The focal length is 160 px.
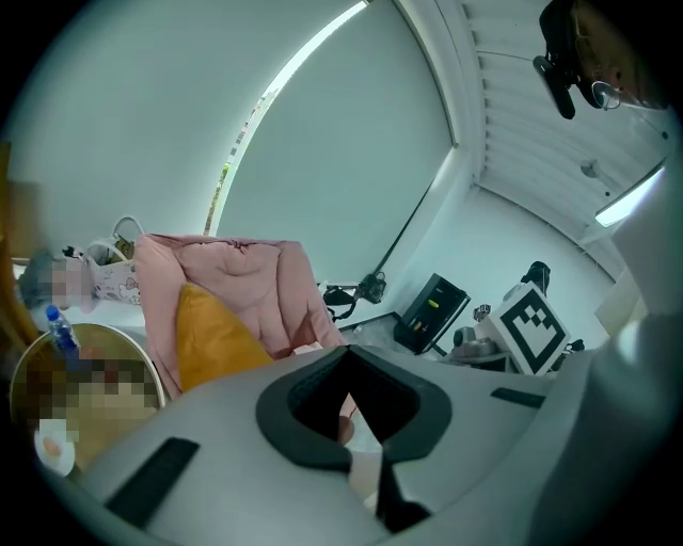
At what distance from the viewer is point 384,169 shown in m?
1.051

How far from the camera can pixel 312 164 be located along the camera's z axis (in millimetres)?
716

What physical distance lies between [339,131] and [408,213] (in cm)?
124.1

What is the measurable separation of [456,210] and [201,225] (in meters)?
2.922

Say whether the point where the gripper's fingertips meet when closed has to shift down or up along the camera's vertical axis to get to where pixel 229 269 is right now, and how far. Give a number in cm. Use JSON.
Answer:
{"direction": "up", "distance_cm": 6.0}

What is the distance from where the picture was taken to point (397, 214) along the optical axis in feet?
5.043

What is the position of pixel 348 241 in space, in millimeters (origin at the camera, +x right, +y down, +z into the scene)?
(48, -239, 1271)

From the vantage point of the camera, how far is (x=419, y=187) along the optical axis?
150.9 cm

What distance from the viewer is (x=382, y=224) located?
57.26 inches

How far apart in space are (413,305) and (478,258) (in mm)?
1302

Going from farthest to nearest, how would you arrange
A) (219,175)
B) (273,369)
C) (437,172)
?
(437,172) → (219,175) → (273,369)

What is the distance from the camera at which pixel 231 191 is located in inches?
21.69

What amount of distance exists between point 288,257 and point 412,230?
1.607 meters

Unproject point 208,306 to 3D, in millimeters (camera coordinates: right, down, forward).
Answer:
(-276, 73, 273)

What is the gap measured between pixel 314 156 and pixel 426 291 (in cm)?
197.7

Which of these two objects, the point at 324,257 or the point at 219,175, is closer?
the point at 219,175

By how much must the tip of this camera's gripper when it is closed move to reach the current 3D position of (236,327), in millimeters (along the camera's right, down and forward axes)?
(-220, 60, 169)

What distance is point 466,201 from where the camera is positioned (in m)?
2.136

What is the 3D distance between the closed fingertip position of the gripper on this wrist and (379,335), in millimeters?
2132

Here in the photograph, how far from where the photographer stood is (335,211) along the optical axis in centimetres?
100.7

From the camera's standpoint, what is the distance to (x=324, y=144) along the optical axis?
2.251 feet

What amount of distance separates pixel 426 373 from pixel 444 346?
2872 millimetres

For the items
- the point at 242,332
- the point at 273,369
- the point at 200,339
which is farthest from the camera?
the point at 242,332

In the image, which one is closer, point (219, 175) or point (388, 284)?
point (219, 175)

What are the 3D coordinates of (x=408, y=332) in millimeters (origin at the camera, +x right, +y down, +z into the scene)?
(896, 831, 2032)

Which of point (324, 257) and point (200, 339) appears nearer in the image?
point (200, 339)

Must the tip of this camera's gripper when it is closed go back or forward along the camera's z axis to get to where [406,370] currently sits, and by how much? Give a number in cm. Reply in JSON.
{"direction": "back", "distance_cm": 3.9}
